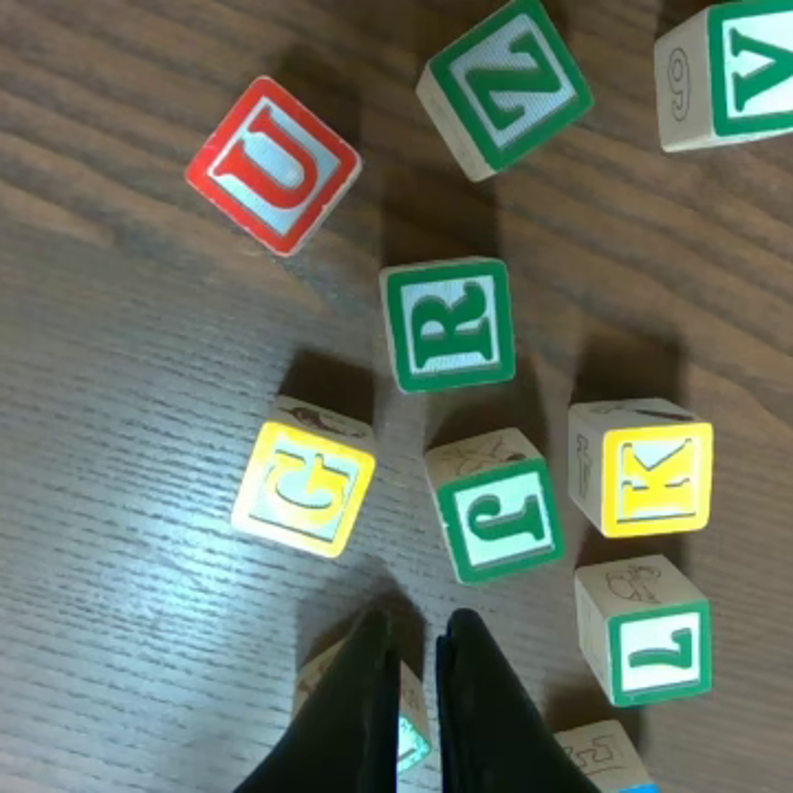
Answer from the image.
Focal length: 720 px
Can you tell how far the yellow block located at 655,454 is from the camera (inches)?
I'd estimate 7.4 in.

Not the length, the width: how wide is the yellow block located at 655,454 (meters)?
Best guess: 0.030 m.

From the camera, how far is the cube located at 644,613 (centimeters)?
It's 19.8 cm away.

